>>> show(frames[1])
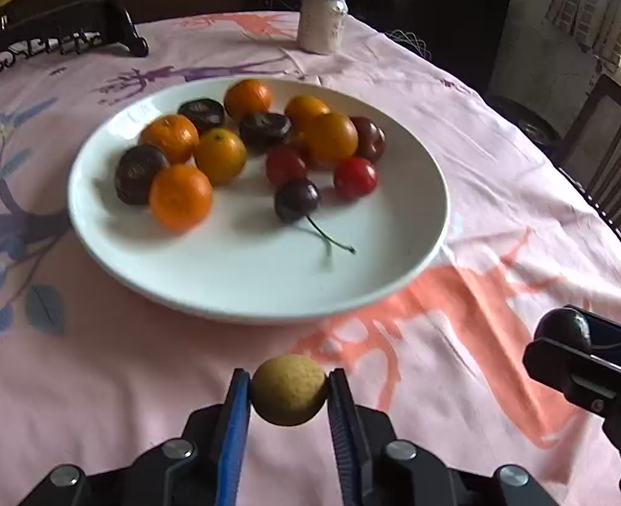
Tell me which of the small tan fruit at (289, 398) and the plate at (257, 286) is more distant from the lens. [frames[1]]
The plate.
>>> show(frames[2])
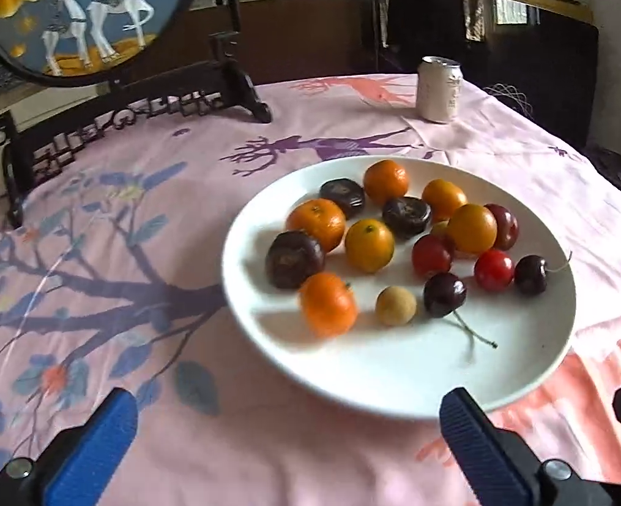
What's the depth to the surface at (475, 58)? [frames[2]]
2127 mm.
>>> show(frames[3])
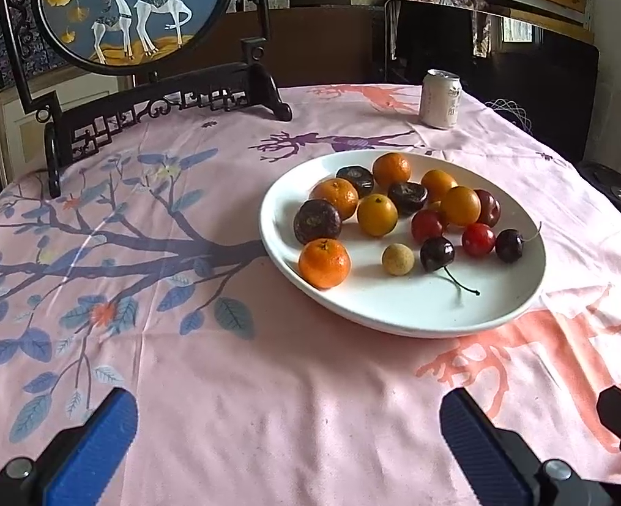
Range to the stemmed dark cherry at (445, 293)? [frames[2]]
227 mm.
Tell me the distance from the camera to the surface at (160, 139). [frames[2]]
497 mm.
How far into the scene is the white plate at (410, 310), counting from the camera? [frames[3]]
268 mm.
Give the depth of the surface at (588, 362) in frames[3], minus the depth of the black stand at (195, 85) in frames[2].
-269 mm.
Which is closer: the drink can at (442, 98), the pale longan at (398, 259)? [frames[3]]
The pale longan.
